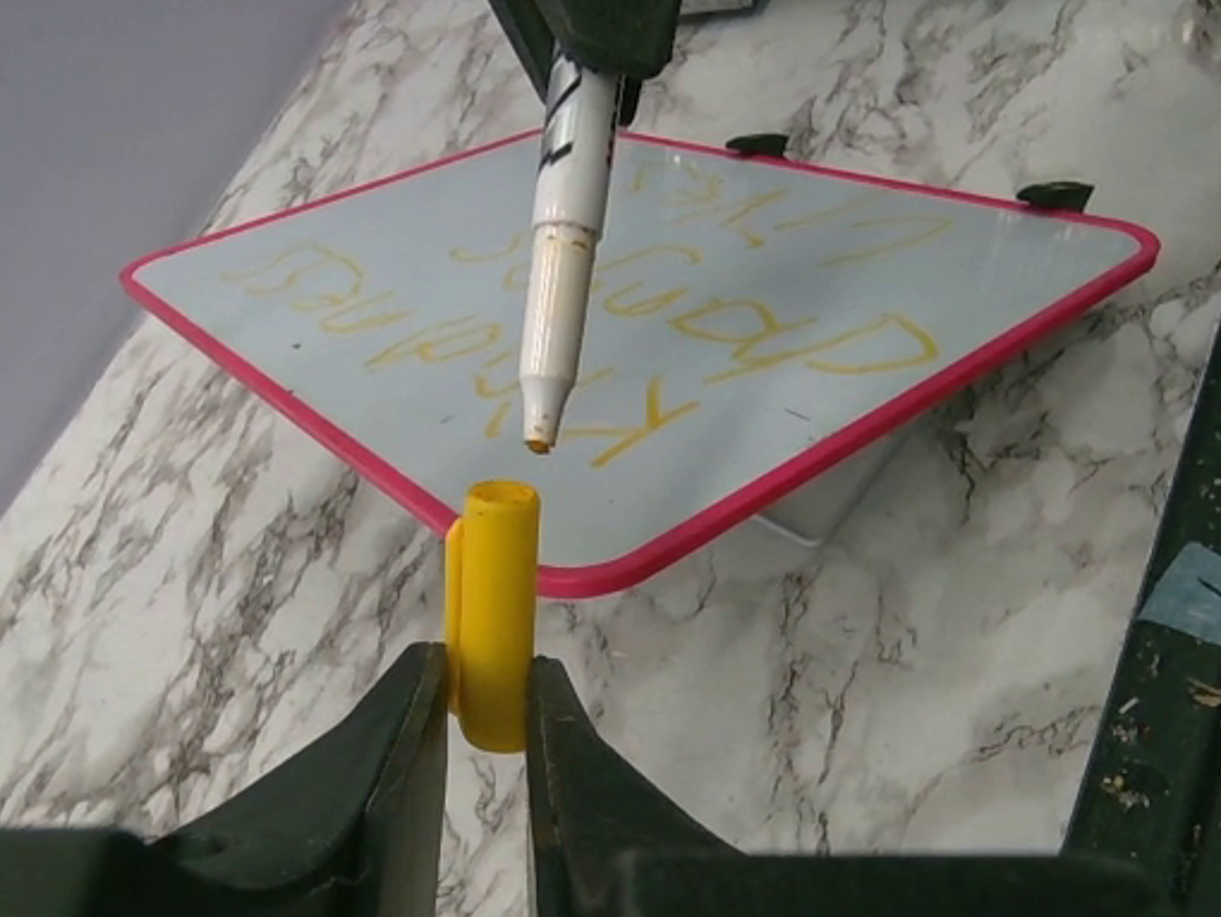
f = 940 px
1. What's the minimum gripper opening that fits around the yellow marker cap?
approximately 1.3 cm
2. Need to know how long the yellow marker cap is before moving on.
approximately 4.2 cm
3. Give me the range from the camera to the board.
approximately 31.8 cm
